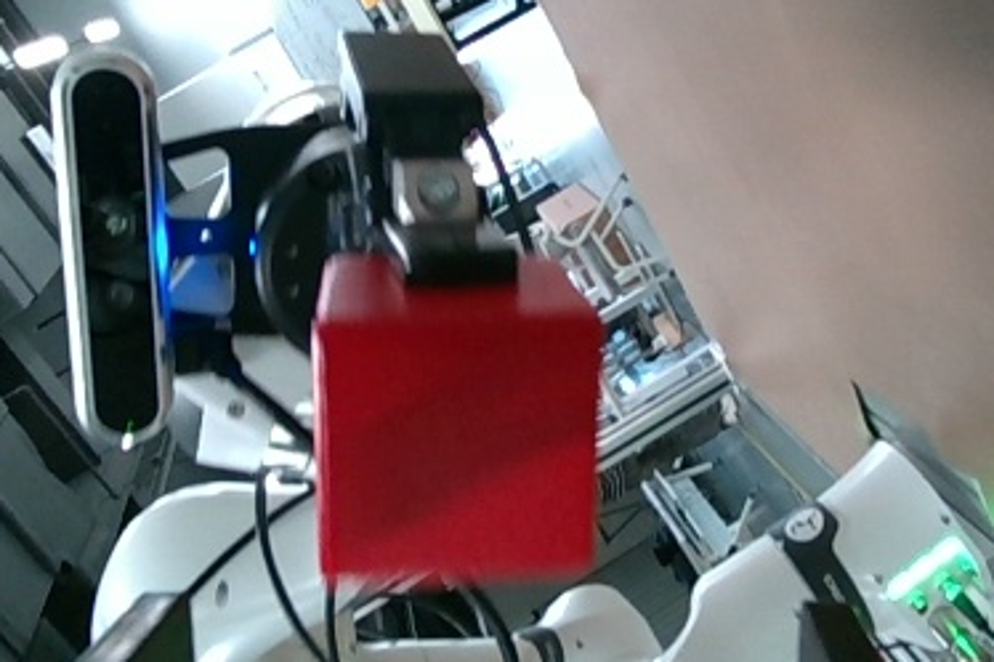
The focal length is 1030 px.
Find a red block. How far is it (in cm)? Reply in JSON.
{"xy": [453, 392], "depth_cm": 23.2}
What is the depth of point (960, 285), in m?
0.63
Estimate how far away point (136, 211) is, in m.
0.32
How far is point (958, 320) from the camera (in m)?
0.66
